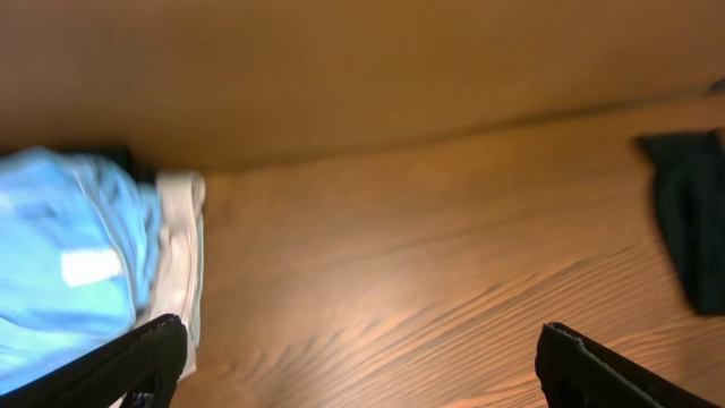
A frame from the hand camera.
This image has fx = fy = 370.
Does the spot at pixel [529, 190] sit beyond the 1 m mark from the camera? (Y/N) N.
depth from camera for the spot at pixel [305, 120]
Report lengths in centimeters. It's about 46.5 cm away.
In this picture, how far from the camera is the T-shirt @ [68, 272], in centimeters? Depth: 29.9 cm.
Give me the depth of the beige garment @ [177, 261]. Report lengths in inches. It's 15.3 in away.
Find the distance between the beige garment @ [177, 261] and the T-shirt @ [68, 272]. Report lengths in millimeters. Around 100 mm.
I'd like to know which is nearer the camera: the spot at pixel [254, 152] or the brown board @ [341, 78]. That's the brown board @ [341, 78].
